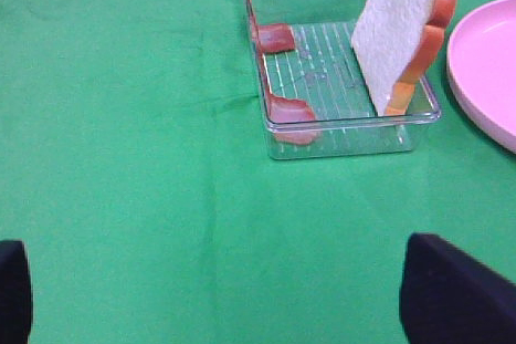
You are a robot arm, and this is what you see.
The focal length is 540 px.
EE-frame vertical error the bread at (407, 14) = up 6 mm
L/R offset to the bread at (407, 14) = right 154 mm
